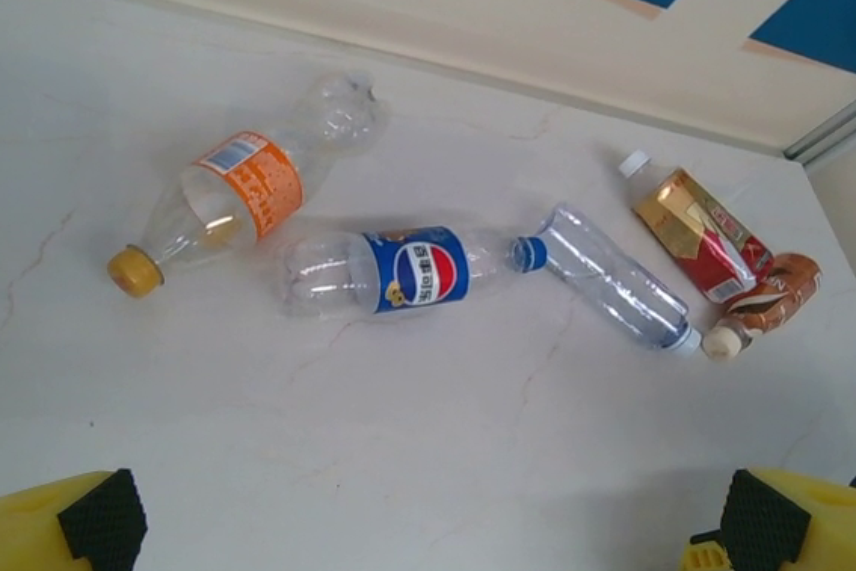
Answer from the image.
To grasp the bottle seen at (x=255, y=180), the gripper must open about 6.6cm.
